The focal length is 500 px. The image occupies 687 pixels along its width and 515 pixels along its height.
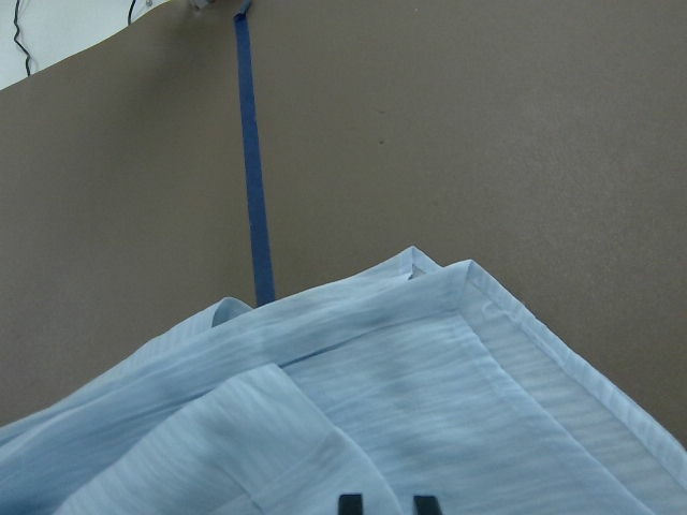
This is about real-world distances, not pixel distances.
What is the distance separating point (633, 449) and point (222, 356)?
0.513 feet

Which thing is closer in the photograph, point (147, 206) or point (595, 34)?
point (595, 34)

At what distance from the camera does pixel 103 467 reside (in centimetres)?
21.0

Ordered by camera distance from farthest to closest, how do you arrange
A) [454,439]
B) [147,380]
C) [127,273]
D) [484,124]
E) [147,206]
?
[147,206] → [127,273] → [484,124] → [147,380] → [454,439]

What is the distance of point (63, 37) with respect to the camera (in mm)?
680

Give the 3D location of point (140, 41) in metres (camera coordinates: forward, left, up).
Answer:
(0.392, 0.162, 0.170)

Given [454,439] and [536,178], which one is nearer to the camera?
[454,439]

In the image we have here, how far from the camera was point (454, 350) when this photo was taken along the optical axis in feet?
0.646

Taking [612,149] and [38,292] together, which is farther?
[38,292]

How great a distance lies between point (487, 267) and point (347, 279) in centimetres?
6.2

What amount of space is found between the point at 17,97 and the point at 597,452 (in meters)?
0.485

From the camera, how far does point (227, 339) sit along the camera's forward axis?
0.214 metres

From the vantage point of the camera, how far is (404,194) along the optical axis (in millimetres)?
242

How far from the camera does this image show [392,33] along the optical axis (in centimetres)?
29.9

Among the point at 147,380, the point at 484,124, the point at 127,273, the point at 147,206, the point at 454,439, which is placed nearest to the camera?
the point at 454,439

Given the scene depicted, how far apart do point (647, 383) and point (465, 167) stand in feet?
0.389

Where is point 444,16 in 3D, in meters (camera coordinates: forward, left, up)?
(0.291, -0.059, 0.141)

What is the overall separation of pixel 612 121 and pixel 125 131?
0.299 metres

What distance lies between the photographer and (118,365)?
0.233 meters

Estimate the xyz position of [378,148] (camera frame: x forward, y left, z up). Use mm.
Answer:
(261, -18, 56)

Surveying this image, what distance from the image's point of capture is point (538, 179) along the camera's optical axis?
0.222m

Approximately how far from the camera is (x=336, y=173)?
26.2 centimetres

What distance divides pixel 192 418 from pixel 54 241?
7.20 inches
